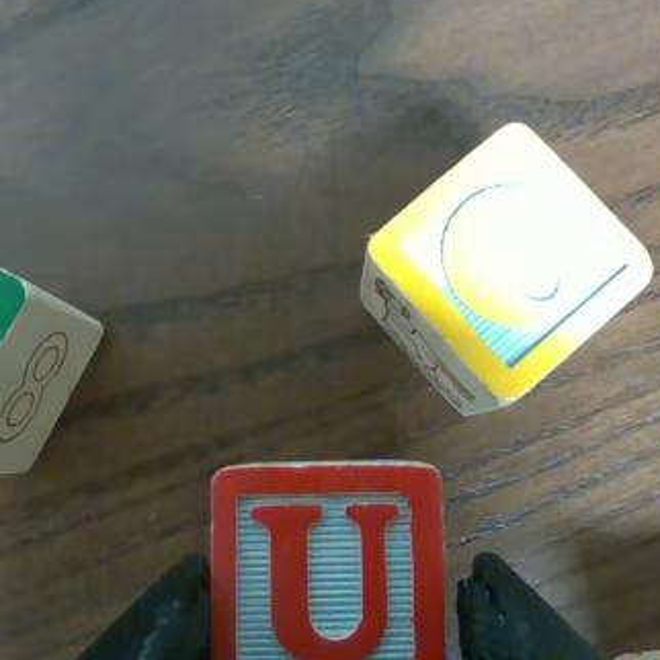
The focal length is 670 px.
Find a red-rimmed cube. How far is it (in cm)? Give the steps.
Location: (324, 542)
Opposite edges: (215, 586), (444, 583)
Span in pixels = √((444 − 215)² + (586 − 583)²) = 229 px
Actual span ≈ 2.9 cm
Depth = focal length × actual span ÷ span in pixels = 670 × 2.9 ÷ 229 = 8.5 cm
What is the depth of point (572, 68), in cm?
12.6
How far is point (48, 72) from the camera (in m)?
0.126
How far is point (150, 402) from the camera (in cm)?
11.8
